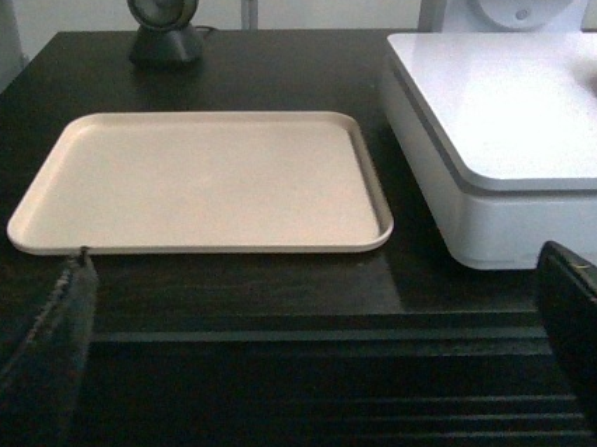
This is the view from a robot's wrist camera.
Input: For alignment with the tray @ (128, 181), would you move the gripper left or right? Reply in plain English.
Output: With the gripper as reference, the tray @ (128, 181) sits to the left.
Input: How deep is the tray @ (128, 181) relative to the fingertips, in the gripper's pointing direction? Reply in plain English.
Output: In the gripper's forward direction, the gap from the tips to the tray @ (128, 181) measures 354 mm.
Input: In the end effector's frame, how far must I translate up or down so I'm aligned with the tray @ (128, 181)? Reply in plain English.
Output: In the end effector's frame, the vertical correction needed to align with the tray @ (128, 181) is 216 mm down.
